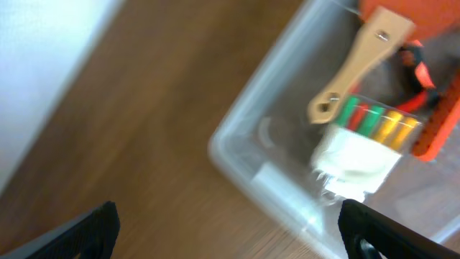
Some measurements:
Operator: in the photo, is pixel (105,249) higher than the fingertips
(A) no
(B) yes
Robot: A
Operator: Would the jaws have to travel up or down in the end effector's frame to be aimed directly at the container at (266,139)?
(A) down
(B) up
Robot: A
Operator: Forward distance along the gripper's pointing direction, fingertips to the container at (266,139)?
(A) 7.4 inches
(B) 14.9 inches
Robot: A
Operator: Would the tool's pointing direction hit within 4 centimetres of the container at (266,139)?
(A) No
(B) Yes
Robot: A
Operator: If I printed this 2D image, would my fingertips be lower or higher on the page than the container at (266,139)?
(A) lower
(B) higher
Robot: A
